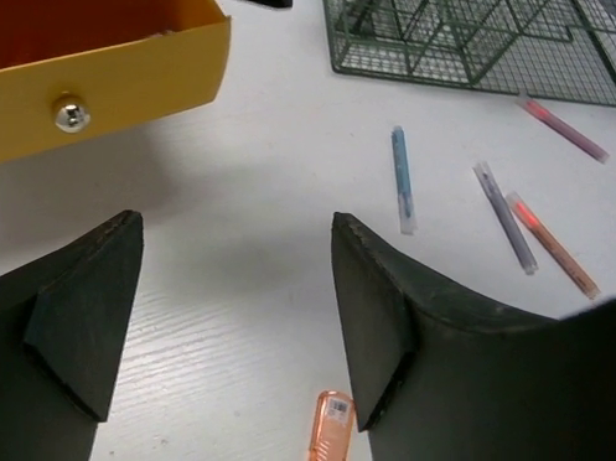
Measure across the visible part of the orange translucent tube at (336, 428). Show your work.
Actual size ~ 2.8 cm
Edges: (313, 424), (351, 431)
Size in the image = sqrt((351 - 313)**2 + (431 - 424)**2) = 39 px
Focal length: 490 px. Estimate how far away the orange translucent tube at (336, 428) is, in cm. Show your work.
Depth = focal length * actual size / size in the image = 490 * 2.8 / 39 = 35.2 cm
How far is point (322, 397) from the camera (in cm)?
36.3
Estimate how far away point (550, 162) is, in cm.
53.7
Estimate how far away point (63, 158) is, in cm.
43.2
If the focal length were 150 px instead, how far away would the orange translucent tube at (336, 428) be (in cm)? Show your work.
Depth = focal length * actual size / size in the image = 150 * 2.8 / 39 = 10.8 cm
